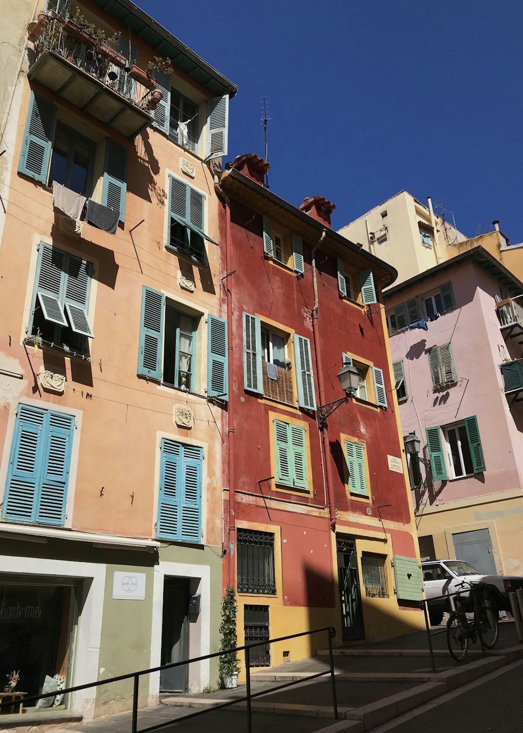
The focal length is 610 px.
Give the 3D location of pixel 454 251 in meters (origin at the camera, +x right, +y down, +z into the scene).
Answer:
(10.51, -6.24, 33.28)

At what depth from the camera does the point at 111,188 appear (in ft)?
43.3

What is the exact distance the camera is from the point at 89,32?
13227 mm

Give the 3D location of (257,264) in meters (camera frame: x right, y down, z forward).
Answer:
(-0.12, -2.71, 16.33)

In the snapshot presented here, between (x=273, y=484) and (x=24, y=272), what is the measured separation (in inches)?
276

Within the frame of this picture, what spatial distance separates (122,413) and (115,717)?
5047 mm

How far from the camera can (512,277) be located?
26.2m

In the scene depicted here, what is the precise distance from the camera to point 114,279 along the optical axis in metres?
12.6

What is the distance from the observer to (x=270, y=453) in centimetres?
1436

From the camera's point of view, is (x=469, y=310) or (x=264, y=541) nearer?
(x=264, y=541)

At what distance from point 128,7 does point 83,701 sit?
14789mm

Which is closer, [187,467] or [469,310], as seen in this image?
[187,467]

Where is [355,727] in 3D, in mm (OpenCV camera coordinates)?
(1039, 3995, 6758)

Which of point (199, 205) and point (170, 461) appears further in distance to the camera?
point (199, 205)

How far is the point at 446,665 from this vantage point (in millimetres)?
9859

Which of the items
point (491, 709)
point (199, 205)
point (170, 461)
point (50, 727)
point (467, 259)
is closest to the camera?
point (491, 709)

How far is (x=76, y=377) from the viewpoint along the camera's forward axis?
438 inches

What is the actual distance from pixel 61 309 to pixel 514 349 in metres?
19.9

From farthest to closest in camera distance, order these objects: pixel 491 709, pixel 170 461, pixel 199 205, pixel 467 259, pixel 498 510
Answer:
pixel 467 259 > pixel 498 510 > pixel 199 205 > pixel 170 461 > pixel 491 709

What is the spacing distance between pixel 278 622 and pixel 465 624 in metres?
4.03

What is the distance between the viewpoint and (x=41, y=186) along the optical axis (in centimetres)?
1191

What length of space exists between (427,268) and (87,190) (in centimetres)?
2238

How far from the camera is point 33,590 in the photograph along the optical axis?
32.0 feet
